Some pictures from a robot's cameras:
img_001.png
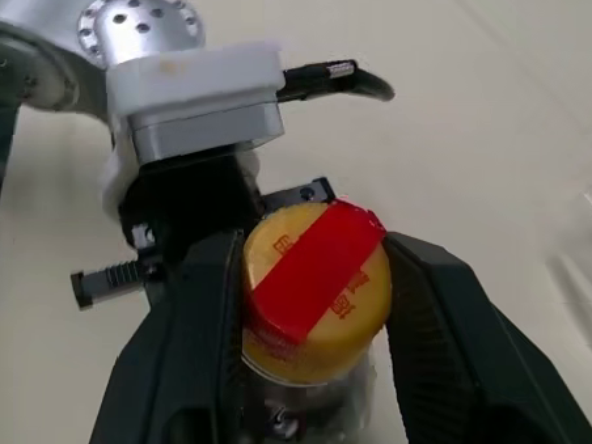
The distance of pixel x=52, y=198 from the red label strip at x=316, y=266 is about twenty-seven centimetres.
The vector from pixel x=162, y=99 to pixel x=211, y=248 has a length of six centimetres.
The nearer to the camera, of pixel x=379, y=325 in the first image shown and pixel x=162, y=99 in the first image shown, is pixel x=379, y=325 in the first image shown.
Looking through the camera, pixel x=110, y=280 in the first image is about seventeen centimetres away.
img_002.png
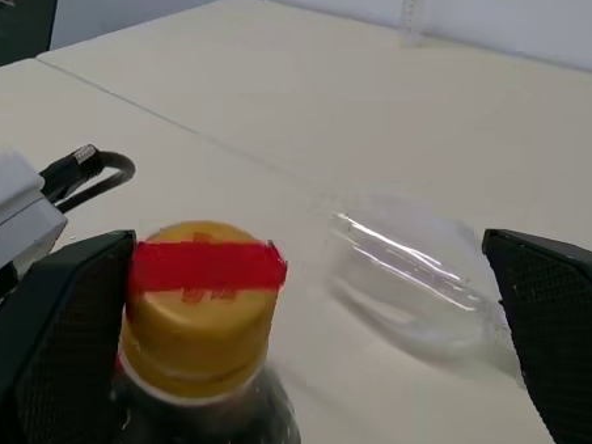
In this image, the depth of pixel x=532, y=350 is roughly nine centimetres.
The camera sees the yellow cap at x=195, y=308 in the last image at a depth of nine centimetres.
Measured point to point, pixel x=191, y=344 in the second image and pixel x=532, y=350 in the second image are six centimetres apart.
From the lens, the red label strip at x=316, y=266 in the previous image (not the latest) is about nine centimetres away.
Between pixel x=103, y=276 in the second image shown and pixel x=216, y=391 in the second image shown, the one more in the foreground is pixel x=103, y=276 in the second image shown.
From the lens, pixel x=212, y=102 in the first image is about fourteen centimetres away.
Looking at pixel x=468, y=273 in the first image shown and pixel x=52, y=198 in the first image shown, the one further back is pixel x=52, y=198 in the first image shown.
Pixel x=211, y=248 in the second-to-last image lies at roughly nine centimetres from the camera.
